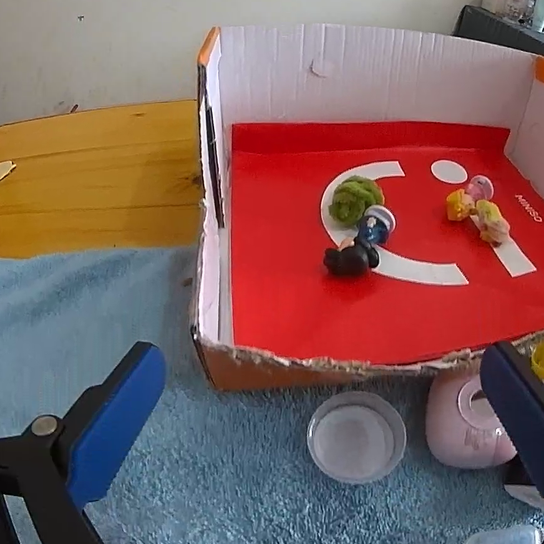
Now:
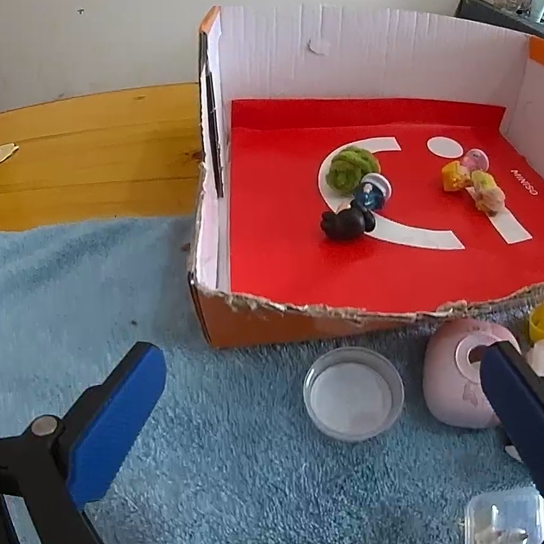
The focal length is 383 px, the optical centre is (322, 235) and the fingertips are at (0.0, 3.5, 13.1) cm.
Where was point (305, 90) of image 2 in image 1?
[307, 113]
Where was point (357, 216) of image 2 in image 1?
[360, 253]
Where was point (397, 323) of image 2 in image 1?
[400, 372]
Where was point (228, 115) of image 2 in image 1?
[229, 139]
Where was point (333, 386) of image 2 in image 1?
[336, 430]
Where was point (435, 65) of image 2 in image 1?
[439, 87]
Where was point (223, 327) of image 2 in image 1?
[227, 375]
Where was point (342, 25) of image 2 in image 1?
[345, 46]
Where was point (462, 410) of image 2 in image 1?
[464, 452]
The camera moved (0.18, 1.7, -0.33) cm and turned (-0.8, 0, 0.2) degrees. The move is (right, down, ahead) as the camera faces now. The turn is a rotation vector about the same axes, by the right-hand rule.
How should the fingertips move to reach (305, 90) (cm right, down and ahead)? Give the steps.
Same point in image 1: (307, 113)
Lens distortion: too large to triangulate
Depth by eye ≈ 29.4 cm
Right of the camera ≈ -1.4 cm
Down from the camera ≈ -11.7 cm
Offset = (right, down, depth) − fingertips = (-1.4, -11.7, 29.4) − (0.0, 3.5, 13.1) = (-1.4, -15.2, 16.3) cm
Between the fingers? no
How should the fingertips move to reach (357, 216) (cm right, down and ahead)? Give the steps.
Same point in image 1: (360, 253)
Lens distortion: small
Corrected for the turn = (360, 253) rotated by (0.8, 0, -0.2) degrees = (360, 248)
Disparity in y = 248 − 216 = 32 px
Pixels from centre = 248 − 235 = 13 px
Depth = (focal length × move down − pixels from centre × move ahead) / disparity = (383 × 1.7 − 13 × (-0.33)) / 32 = (651.1 − (-4.29)) / 32 = 655.39 / 32 = 20.5 cm
Right of the camera = (x − centre x) × depth / focal length = (357 − 322) × 20.5 / 383 = 1.9 cm
Down from the camera = (y − centre y) × depth / focal length = (216 − 235) × 20.5 / 383 = -1.0 cm
Offset = (right, down, depth) − fingertips = (1.9, -1.0, 20.5) − (0.0, 3.5, 13.1) = (1.9, -4.5, 7.4) cm
Between the fingers? no
